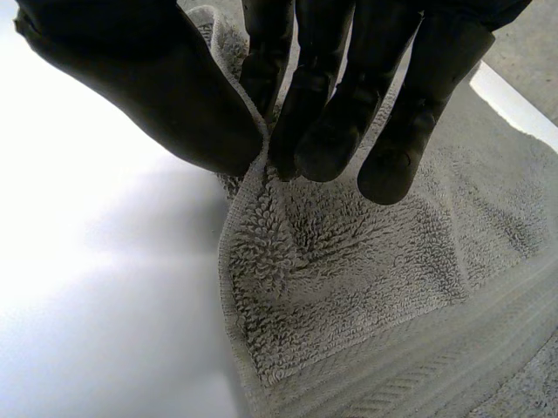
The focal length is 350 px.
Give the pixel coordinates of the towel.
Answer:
[349,287]

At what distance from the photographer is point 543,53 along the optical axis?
543mm

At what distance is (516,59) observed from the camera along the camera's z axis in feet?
1.882

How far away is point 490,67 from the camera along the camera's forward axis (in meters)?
0.606

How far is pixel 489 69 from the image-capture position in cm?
59.7

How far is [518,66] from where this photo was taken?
0.572 meters

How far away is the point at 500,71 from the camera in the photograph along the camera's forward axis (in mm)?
596
